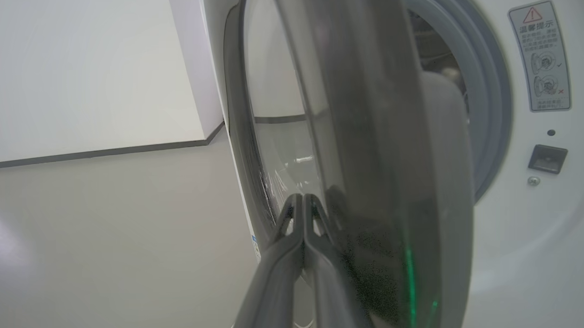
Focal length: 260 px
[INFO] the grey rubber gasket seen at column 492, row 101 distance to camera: 0.21 meters
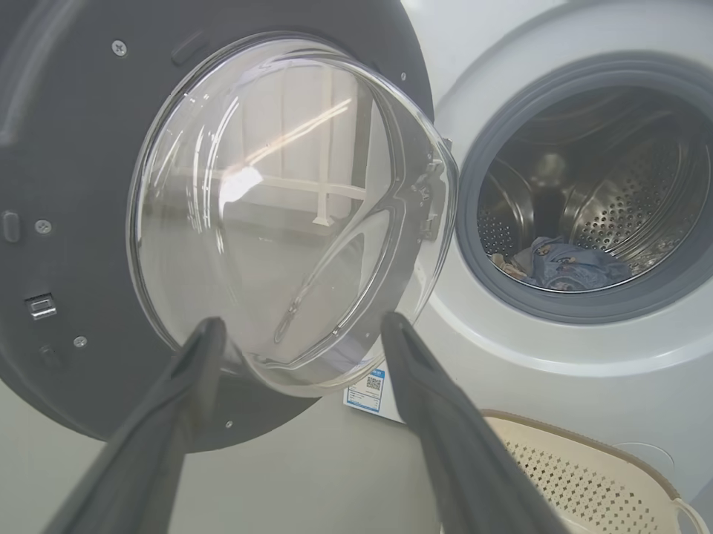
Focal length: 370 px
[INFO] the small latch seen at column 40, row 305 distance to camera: 0.18 meters
